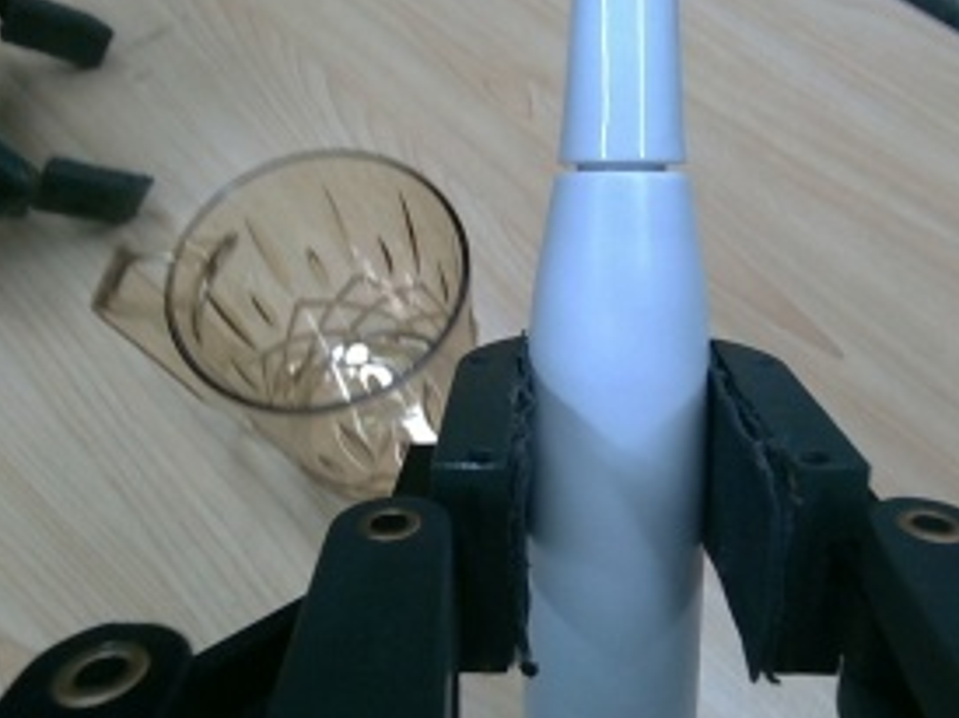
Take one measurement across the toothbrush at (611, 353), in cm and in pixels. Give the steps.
Actual size ≈ 2.2 cm
Edge pixels: (529, 353), (704, 354)
Apparent size = √((704 - 529)² + (354 - 353)²) = 175 px
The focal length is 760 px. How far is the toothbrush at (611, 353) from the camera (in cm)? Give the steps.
Depth = focal length × actual size / apparent size = 760 × 2.2 / 175 = 9.6 cm
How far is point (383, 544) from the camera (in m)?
0.068
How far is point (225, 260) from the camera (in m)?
0.215
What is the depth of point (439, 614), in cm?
6.0
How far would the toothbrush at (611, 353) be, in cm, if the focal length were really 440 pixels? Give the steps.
Depth = focal length × actual size / apparent size = 440 × 2.2 / 175 = 5.5 cm
